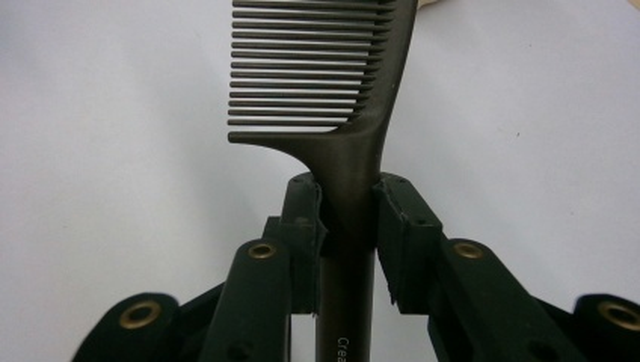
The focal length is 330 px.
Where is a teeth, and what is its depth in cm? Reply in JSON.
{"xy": [307, 46], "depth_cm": 9.0}
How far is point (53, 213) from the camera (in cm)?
18.1
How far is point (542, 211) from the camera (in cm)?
19.6
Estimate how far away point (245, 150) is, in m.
0.199
